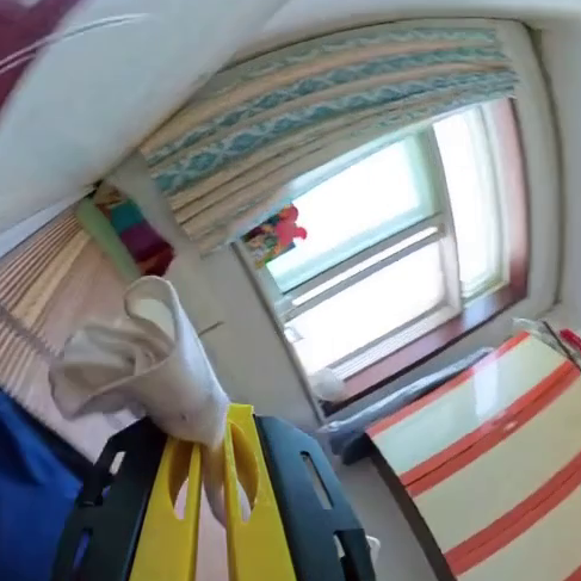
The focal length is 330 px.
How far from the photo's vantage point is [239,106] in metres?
1.540

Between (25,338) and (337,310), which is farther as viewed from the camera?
(337,310)

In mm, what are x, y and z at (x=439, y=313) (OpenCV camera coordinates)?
(1429, 138, 3157)

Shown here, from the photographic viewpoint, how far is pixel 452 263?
9.478 feet

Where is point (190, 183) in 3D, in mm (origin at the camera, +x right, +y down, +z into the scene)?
(-454, -542, 1597)

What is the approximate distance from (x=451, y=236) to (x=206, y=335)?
7.026 ft

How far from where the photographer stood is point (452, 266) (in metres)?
2.909

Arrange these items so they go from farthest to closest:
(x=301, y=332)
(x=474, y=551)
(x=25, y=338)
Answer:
(x=301, y=332)
(x=474, y=551)
(x=25, y=338)

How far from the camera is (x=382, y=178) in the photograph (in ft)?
8.013

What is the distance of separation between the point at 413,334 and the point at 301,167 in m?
1.955

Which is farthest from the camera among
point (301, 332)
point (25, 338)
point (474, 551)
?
point (301, 332)

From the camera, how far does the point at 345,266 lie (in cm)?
258.1

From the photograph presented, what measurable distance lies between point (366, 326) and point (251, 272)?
1.454m

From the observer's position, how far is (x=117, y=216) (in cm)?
141.1

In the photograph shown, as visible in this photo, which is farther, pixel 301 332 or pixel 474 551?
pixel 301 332

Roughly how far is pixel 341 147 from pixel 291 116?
11.92 inches

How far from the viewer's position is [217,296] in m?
1.820

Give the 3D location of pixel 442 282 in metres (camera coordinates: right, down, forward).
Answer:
(1.416, -0.148, 3.113)

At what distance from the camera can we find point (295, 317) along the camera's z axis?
2.498 metres

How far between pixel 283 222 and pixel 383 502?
6.810 feet

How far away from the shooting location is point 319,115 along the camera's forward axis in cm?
176.1

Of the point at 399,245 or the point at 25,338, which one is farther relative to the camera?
the point at 399,245

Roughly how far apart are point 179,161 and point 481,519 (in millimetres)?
2344
